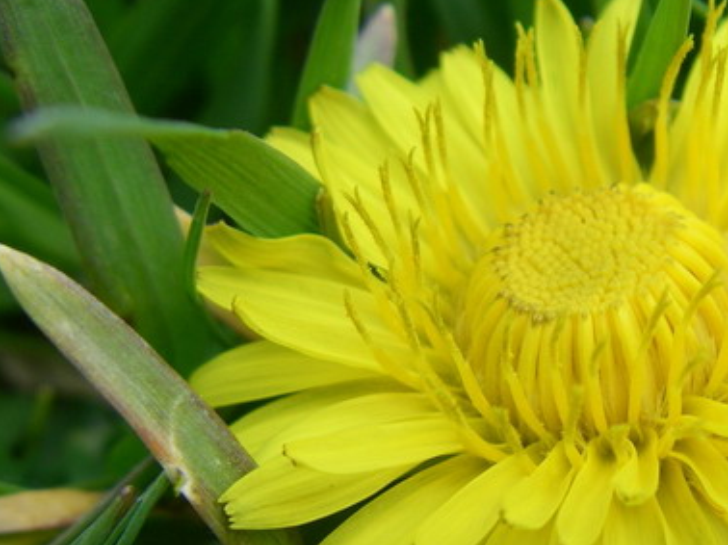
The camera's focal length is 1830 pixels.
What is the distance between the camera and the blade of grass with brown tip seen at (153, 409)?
Approx. 8.1 cm.
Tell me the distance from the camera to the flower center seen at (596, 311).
Approx. 8.2 cm.
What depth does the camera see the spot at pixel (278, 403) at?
Approx. 8.4 cm.
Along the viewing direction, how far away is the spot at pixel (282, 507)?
Approx. 7.9 cm.
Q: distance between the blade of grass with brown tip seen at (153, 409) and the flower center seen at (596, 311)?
Approx. 2.0 cm.
